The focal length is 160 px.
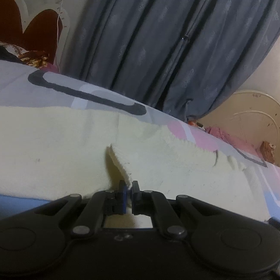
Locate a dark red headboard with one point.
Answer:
(14,23)

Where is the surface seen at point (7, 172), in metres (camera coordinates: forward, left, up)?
(0.113, 0.126, -0.029)

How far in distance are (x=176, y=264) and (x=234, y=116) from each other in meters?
1.624

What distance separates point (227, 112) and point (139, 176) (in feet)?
4.711

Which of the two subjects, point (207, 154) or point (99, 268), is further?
point (207, 154)

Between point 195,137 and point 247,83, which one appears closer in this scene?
point 195,137

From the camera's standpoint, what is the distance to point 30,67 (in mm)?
259

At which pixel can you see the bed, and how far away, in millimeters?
[3,90], 179 millimeters

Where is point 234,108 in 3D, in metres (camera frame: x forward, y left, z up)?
(1.300, -0.888, 0.307)

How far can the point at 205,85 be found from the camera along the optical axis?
3.608 ft

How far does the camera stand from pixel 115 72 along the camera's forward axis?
103.6 cm

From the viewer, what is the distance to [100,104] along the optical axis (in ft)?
0.872

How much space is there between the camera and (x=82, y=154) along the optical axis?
0.174m

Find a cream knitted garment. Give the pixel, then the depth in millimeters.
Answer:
(36, 150), 146 millimeters

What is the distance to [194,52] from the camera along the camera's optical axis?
96.9 cm

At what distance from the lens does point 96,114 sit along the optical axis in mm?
235

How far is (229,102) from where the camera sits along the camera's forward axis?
49.56 inches

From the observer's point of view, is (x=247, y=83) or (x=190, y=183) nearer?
(x=190, y=183)

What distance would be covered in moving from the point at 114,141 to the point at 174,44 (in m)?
1.072

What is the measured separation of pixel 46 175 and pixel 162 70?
1.129 meters
